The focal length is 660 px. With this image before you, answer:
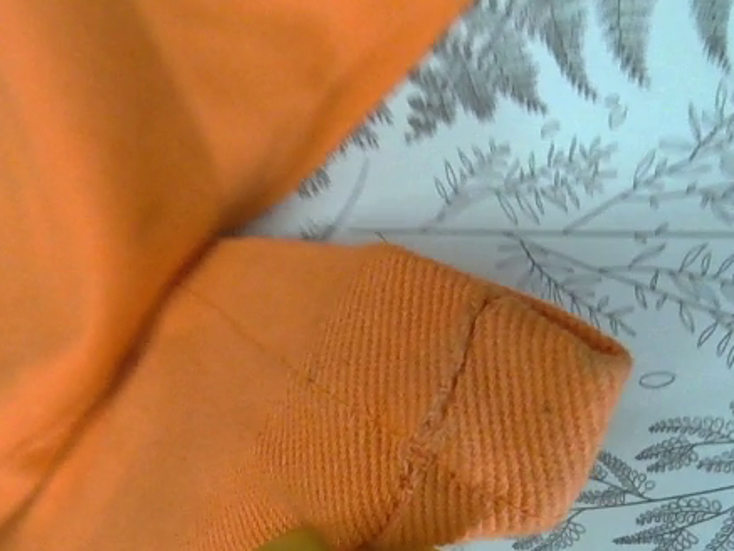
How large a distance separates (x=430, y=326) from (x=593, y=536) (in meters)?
0.108

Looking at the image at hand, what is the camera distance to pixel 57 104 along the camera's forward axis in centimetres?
17.0

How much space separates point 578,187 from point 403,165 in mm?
50

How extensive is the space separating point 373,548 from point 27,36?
15.8 centimetres

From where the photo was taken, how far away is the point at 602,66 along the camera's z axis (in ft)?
0.583

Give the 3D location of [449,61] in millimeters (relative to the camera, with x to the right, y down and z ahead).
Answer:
(24, -62, 196)

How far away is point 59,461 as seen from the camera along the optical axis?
0.205 meters

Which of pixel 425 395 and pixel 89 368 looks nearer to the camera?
pixel 425 395

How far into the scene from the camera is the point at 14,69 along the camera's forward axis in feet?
0.562

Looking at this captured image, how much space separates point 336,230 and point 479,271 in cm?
4.7

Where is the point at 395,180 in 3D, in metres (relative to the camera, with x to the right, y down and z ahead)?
(0.008, -0.028, 0.199)

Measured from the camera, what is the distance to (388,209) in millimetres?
199

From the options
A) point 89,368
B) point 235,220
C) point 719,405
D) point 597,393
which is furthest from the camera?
point 235,220

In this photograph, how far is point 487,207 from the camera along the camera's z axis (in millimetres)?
187

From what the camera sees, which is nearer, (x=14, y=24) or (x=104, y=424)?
(x=14, y=24)

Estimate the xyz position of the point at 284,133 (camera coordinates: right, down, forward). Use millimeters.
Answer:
(-25, -42, 196)

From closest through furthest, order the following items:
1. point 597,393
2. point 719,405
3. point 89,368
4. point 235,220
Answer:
1. point 597,393
2. point 719,405
3. point 89,368
4. point 235,220

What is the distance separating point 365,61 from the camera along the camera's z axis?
19.7 centimetres

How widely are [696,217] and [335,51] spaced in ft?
0.352

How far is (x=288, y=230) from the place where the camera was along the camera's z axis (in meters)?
0.213

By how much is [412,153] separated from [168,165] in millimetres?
71

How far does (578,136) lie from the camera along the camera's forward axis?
178 millimetres
